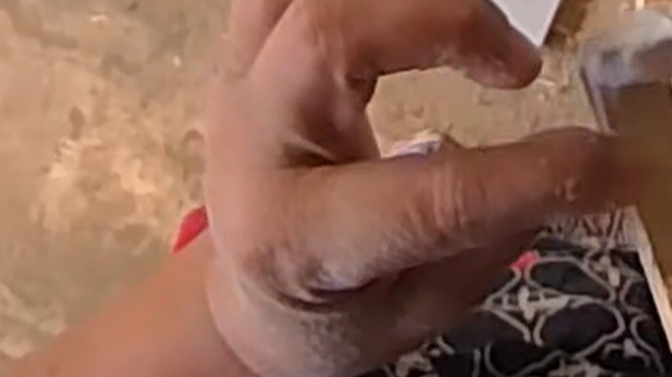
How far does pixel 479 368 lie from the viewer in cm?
36.5

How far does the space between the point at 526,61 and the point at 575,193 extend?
2.8 centimetres

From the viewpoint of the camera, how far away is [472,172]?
0.767 feet

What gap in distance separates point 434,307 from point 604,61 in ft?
0.225

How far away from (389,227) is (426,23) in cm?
4.3

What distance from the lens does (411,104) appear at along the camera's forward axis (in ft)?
1.774

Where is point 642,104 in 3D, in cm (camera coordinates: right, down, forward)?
(6.5, -1.8, 24.9)

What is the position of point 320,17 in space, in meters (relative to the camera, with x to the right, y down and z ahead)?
(-0.003, -0.032, 0.222)

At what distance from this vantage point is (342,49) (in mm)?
221

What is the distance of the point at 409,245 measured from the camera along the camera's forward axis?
23.7 cm

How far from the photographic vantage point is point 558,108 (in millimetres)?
531

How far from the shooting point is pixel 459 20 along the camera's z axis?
0.220 m

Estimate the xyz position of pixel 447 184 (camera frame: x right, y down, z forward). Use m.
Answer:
(0.022, -0.001, 0.234)

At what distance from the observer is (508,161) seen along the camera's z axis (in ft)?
0.765

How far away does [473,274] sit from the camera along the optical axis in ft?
0.869
